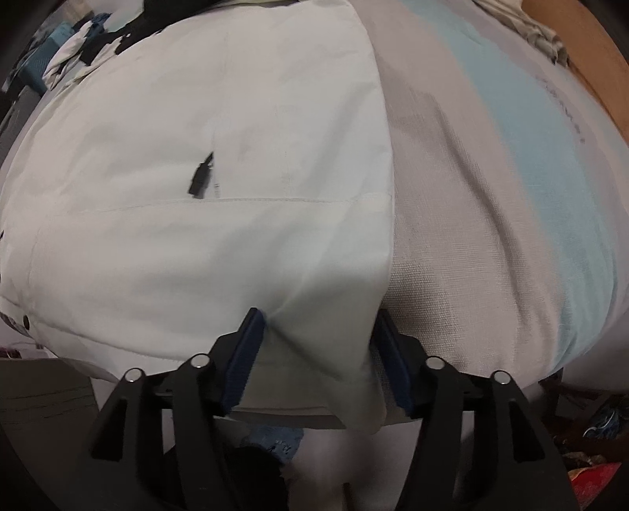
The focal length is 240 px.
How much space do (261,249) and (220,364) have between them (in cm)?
5.2

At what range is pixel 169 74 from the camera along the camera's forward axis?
0.132 metres

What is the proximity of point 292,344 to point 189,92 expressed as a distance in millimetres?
179

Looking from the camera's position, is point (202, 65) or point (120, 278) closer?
point (120, 278)

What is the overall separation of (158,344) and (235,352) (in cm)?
6.1

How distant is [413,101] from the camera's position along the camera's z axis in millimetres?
127

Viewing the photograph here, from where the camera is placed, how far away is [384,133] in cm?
11.2

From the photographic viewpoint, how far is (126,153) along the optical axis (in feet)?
0.367

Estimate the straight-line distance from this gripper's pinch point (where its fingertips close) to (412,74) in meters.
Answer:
0.187

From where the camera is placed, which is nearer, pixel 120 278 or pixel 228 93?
pixel 120 278

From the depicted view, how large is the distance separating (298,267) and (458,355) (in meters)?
0.092

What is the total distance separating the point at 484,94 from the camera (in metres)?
0.137

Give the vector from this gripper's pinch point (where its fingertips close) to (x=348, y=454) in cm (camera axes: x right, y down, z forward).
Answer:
(8.7, 60.2, 45.8)

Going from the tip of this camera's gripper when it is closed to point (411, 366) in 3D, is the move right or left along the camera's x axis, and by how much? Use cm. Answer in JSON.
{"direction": "right", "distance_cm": 2.9}

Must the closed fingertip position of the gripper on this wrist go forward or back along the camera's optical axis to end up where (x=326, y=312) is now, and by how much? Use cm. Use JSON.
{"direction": "back", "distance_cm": 2.8}

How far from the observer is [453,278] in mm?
108

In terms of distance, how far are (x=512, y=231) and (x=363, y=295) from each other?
0.097m

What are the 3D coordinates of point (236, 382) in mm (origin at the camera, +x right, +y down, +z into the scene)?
(-29, 43, 71)

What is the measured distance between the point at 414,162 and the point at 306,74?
91 millimetres

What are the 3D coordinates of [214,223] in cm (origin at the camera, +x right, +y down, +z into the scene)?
(-4.9, -1.5, 10.3)

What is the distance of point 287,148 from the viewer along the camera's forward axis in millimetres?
113

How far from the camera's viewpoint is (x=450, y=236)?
0.368ft

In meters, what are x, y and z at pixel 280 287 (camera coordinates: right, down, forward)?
(-0.018, 0.014, 0.106)

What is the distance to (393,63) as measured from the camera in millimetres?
140
